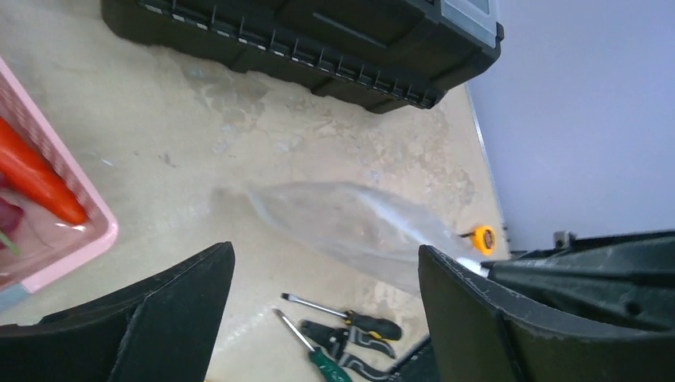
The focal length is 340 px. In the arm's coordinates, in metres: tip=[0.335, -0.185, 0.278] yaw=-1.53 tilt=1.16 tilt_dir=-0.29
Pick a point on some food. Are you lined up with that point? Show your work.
Food: at (31, 177)
Spot straight below the gripper: (181, 259)
Gap right in the image ~ -0.125 m
Gap up in the image ~ 0.060 m
Image right, in the arm's axes = (cos(yaw), sin(yaw)) = (cos(-1.53), sin(-1.53)) = (0.041, -0.999)
Image up, in the arm's axes = (-sin(yaw), cos(yaw)) = (0.999, 0.041)
Move = gap right * image right + gap up * image up = -0.125 * (0.041, -0.999) + 0.060 * (0.999, 0.041) = (0.055, 0.127) m
New position = tip + move = (0.335, -0.185) + (0.055, 0.127) = (0.390, -0.058) m
Length of the move = sqrt(0.055**2 + 0.127**2) = 0.138 m
Lined up (within 0.02 m)? 0.138 >= 0.02, so no
